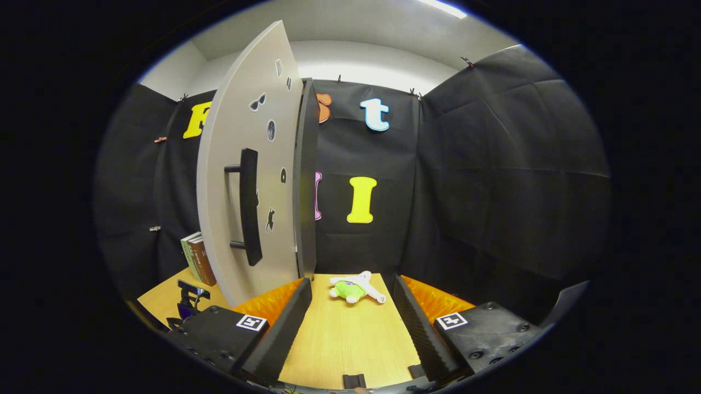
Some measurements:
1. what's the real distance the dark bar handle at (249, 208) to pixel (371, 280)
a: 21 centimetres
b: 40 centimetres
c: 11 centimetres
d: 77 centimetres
d
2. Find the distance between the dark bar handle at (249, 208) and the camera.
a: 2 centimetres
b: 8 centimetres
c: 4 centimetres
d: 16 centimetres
d
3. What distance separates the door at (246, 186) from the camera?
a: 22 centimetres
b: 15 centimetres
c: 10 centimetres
b
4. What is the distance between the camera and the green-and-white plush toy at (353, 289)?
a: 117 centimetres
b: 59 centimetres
b
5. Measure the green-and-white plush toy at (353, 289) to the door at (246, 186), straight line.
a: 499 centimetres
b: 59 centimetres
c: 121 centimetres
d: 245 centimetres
b
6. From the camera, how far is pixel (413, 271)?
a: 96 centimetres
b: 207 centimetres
a
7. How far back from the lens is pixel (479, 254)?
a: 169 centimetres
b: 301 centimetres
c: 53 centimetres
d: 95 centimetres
c
